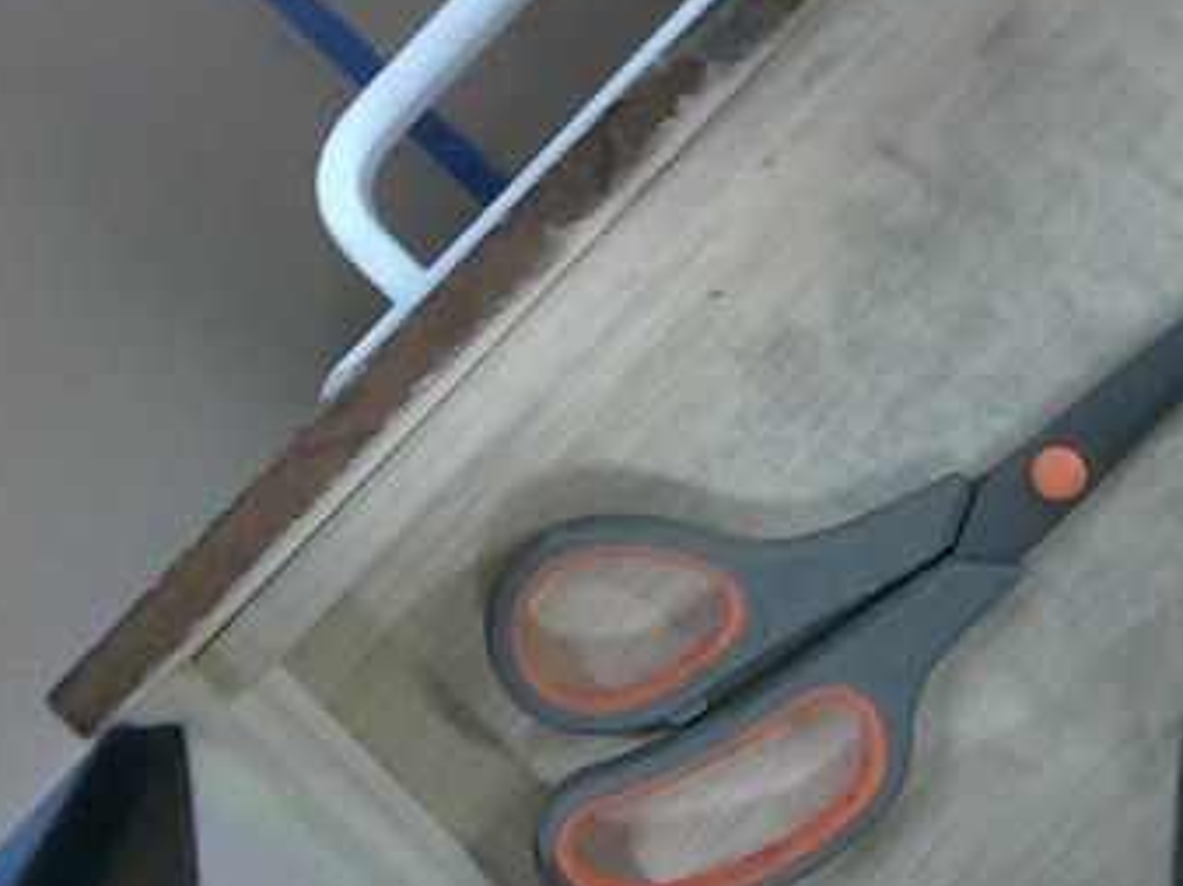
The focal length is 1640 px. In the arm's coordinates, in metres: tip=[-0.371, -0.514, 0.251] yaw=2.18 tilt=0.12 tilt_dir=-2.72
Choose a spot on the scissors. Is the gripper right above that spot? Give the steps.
Scissors: pixel (775, 660)
Going straight down, the gripper lands at: (636, 500)
Offset right in the picture: about 0.024 m
Offset up in the picture: about -0.027 m
Picture right, in the arm's axes = (cos(yaw), sin(yaw)) = (cos(2.18), sin(2.18)) = (-0.572, 0.820)
Picture up, in the arm's axes = (-sin(yaw), cos(yaw)) = (-0.820, -0.572)
Move = offset right * picture right + offset up * picture up = 0.024 * (-0.572, 0.820) + (-0.027) * (-0.820, -0.572) = (0.008, 0.035) m
Target = tip + move = (-0.371, -0.514) + (0.008, 0.035) = (-0.363, -0.479) m
Length of the move = sqrt(0.008^2 + 0.035^2) = 0.036 m
Lined up (within 0.02 m)? 0.036 >= 0.02, so no
